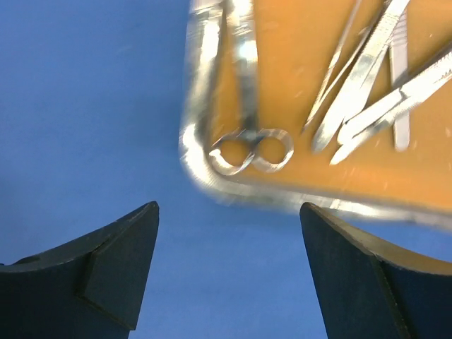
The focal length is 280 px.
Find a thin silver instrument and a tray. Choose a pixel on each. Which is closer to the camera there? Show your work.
Thin silver instrument: pixel (422, 86), depth ≈ 16.8 cm
Tray: pixel (380, 183), depth ≈ 20.1 cm
Depths: 16.8 < 20.1
Answer: thin silver instrument
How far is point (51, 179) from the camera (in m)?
0.217
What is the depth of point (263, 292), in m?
0.250
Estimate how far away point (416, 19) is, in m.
0.158
